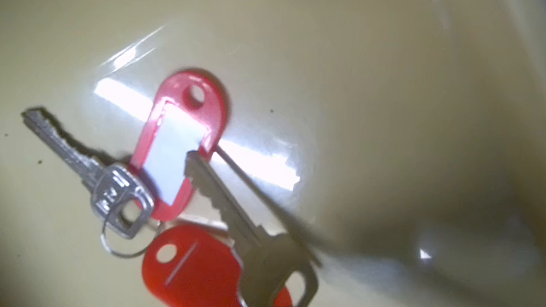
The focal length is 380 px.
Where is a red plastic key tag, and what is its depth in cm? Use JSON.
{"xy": [189, 115], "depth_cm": 11.6}
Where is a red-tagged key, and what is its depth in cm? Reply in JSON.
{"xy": [189, 263], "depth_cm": 12.3}
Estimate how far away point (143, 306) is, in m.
0.139
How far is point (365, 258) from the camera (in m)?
0.115
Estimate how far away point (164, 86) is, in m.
0.115
